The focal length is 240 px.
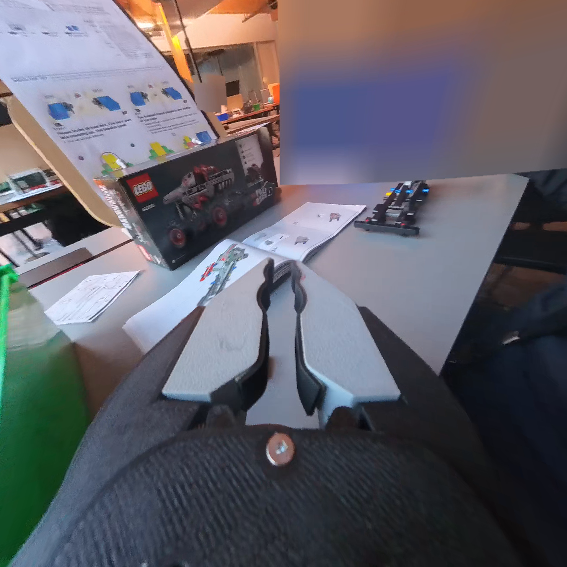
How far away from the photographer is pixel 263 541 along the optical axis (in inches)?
1.53

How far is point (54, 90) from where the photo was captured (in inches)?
14.87

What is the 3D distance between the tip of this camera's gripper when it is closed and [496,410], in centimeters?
17.4

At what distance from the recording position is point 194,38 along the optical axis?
492.4 cm

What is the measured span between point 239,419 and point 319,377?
2.9 cm

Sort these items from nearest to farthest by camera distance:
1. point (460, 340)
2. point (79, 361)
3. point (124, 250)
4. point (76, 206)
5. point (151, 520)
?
point (151, 520)
point (460, 340)
point (79, 361)
point (124, 250)
point (76, 206)

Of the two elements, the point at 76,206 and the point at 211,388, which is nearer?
the point at 211,388

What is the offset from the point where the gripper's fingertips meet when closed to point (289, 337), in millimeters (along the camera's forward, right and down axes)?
(76, 6, 67)

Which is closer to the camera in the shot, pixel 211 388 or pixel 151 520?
pixel 151 520

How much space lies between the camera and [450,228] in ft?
1.04

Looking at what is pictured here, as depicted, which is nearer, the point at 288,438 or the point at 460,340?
the point at 288,438

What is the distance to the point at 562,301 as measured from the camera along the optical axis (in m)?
0.17

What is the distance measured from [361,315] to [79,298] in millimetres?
439

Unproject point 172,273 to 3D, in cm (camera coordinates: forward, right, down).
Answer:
(37.0, -17.3, -1.5)

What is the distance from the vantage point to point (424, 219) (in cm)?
34.9

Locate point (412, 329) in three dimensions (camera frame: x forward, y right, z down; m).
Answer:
(0.209, 0.113, 0.040)

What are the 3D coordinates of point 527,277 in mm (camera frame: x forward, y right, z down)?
(1163, 1192, -28)

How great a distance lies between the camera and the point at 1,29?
368mm

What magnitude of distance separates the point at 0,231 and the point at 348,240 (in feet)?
5.93

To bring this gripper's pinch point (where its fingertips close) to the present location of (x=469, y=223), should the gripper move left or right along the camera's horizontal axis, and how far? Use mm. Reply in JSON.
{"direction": "right", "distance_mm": 248}

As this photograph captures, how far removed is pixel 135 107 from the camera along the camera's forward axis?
17.55 inches

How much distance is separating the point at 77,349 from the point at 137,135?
0.39 meters

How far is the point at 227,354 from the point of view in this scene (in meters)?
0.07

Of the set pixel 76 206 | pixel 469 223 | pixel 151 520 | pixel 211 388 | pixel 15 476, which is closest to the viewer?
pixel 151 520

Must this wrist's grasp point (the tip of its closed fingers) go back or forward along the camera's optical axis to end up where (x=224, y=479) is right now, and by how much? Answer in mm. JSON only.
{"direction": "back", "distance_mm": 107}

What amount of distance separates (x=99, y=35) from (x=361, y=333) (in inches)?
28.00
